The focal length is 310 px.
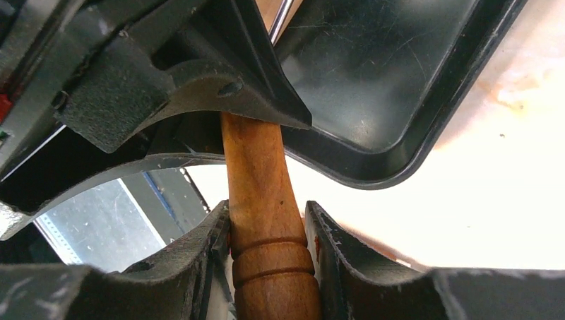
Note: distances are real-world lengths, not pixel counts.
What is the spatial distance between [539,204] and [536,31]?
3.65 inches

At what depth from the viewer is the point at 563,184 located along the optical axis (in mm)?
159

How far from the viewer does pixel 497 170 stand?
0.17 meters

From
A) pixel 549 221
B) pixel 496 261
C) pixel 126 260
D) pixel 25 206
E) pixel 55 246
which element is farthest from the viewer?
pixel 55 246

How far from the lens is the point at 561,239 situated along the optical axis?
0.560ft

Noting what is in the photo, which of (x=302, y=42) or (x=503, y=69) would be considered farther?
(x=302, y=42)

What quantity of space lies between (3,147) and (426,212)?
0.21 meters

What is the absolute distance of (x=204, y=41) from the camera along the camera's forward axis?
0.09 meters

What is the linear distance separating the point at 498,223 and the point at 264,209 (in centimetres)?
15.9

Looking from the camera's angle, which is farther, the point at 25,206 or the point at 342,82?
the point at 342,82

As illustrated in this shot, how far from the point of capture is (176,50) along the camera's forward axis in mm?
79

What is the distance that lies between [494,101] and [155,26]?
6.56 inches

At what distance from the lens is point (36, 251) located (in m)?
0.79

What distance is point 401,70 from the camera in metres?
0.17

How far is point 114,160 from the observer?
0.11m

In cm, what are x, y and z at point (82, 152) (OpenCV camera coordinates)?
(-6.6, -0.3, 9.9)

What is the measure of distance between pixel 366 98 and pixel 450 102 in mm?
50

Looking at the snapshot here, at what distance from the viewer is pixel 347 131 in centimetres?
20.7

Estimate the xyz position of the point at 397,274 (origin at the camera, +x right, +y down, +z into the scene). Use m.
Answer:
(0.024, 0.024, 0.063)

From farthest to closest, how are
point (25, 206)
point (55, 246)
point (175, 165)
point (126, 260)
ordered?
point (55, 246)
point (126, 260)
point (175, 165)
point (25, 206)

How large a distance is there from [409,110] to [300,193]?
0.361 ft

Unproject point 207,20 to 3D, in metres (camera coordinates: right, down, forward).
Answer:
(-0.026, -0.049, 0.107)

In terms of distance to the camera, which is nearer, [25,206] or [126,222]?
[25,206]
